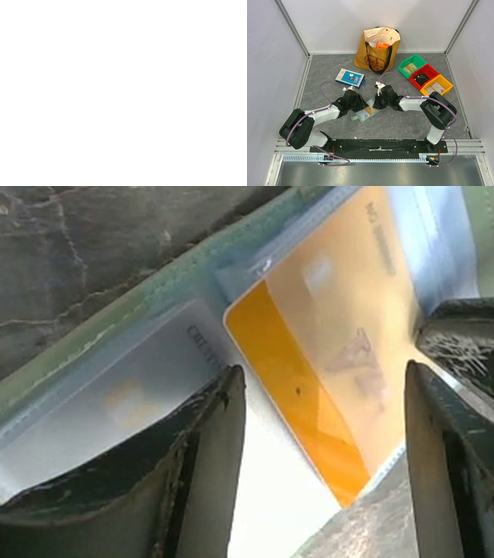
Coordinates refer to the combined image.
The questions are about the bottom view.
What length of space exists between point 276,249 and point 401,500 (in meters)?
0.12

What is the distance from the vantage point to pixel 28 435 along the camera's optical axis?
0.14 m

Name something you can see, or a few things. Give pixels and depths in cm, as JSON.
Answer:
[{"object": "gold-orange credit card", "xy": [337, 325], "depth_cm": 15.5}]

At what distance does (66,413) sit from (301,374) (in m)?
0.06

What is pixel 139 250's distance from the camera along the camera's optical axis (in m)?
0.14

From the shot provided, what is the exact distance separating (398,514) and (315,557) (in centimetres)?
3.8

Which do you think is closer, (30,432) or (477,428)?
(477,428)

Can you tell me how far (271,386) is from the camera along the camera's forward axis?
0.15 meters

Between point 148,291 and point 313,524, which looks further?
point 313,524

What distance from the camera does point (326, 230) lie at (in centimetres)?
14.1

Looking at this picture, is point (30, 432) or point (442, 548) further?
point (30, 432)

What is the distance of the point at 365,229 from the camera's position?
0.484ft

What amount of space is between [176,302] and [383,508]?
12.1 centimetres

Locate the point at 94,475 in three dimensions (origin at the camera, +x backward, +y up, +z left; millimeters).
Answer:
(-89, -14, 20)

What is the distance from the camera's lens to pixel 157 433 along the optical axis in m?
0.11

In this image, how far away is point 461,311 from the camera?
16.8 centimetres

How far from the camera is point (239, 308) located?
13.9 centimetres

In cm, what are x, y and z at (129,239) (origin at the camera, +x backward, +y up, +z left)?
(-13.3, 2.8, 2.5)
